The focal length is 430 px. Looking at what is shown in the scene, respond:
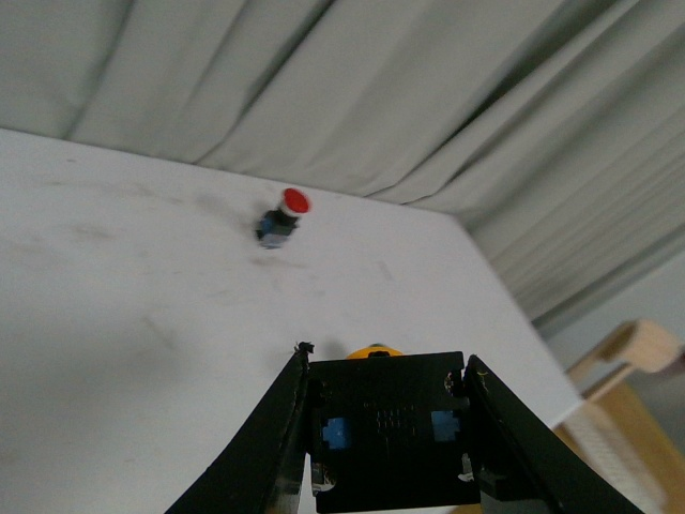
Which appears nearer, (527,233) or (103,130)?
(103,130)

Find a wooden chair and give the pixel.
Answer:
[632,364]

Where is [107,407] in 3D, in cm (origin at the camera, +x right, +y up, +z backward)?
(-17.4, -10.6, -31.2)

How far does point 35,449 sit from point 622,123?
956 mm

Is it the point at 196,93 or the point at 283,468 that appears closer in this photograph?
the point at 283,468

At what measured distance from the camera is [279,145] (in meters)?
0.559

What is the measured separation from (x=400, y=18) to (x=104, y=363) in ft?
1.437

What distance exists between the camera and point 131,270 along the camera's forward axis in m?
0.396

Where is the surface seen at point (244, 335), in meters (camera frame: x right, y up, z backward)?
(-0.100, -0.073, -0.432)

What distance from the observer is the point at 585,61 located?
62.4 cm

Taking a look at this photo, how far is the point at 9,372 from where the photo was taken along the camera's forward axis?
28.8 centimetres

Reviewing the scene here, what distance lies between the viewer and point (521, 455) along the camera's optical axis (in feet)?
0.223

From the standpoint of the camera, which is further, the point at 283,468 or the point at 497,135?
the point at 497,135

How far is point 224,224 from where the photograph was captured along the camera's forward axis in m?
0.514

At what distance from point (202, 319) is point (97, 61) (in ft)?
0.821

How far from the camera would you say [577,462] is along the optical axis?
67mm

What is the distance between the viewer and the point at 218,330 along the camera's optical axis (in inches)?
16.37

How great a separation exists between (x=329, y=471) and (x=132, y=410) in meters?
0.294
